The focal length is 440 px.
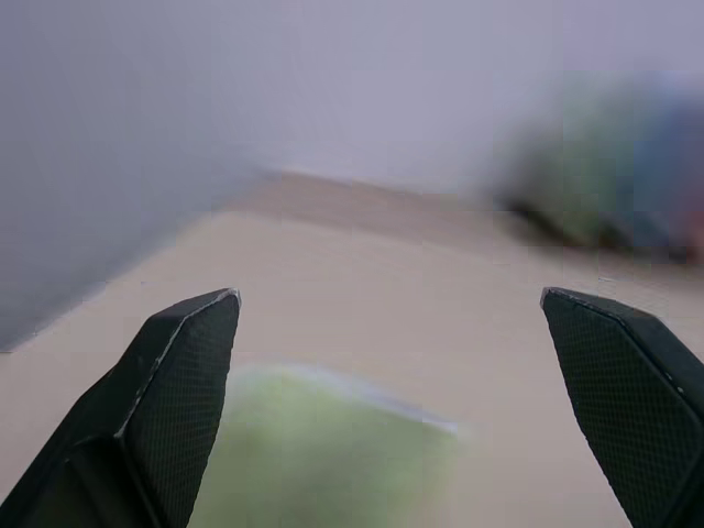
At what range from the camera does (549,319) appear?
9.9 centimetres

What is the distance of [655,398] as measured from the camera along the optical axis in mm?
64

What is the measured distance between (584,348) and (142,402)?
0.256 ft

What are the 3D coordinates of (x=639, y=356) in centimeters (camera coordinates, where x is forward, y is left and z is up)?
(6.8, -4.5, -1.4)

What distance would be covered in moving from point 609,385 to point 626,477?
1.5 centimetres

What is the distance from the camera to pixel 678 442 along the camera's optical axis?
0.198 ft

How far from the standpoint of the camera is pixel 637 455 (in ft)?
0.224

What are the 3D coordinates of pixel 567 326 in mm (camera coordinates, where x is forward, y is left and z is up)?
(91, -45, -13)

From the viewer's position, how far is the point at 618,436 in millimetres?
73

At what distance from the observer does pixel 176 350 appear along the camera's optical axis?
0.225ft

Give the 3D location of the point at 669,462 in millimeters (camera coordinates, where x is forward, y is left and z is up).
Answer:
(62, -45, -28)

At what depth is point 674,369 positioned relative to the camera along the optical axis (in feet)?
0.207

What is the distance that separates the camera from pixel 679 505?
0.202 ft

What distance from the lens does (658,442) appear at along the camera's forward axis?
0.064 metres
